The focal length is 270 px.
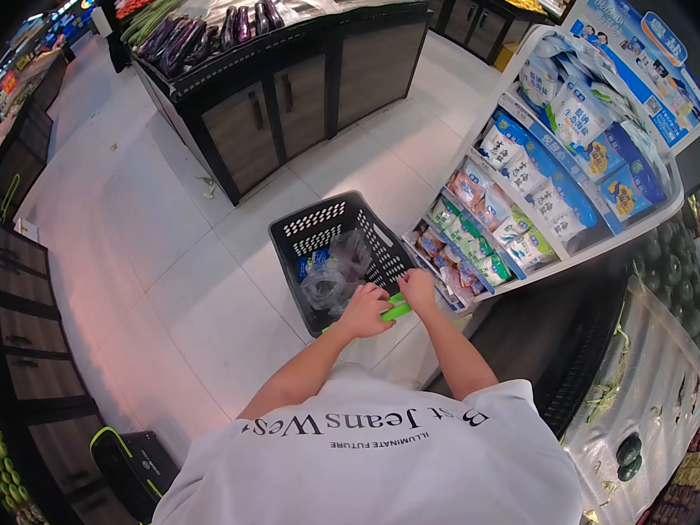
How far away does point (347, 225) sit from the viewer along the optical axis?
126.3 centimetres

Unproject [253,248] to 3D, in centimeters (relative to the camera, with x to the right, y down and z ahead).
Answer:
(-52.7, -8.1, 142.5)

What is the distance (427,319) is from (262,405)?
31.6 centimetres

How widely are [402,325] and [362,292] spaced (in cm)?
90.6

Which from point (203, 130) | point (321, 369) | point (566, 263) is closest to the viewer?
point (321, 369)

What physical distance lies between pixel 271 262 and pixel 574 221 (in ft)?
4.542

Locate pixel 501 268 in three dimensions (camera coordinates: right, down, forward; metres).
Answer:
(0.635, 0.020, 1.024)

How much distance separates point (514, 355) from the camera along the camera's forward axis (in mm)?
880

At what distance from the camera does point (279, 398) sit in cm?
32.4

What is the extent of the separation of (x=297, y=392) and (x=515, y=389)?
0.295 m

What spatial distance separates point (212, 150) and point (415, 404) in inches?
49.85

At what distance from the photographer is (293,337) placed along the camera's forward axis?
1.359 meters

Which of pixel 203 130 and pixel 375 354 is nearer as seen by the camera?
pixel 203 130

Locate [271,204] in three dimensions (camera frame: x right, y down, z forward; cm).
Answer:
(-45.9, -34.1, 153.1)

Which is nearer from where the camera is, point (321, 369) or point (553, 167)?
point (321, 369)

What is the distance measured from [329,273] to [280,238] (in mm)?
281

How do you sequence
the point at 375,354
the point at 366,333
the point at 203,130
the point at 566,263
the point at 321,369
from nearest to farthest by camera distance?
the point at 321,369 < the point at 366,333 < the point at 566,263 < the point at 203,130 < the point at 375,354

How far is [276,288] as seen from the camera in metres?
1.396

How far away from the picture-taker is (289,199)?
1556 millimetres

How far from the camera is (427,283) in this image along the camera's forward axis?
54.0cm

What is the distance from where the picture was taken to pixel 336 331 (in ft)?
1.588

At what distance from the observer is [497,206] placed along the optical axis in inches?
33.01

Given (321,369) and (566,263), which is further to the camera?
(566,263)
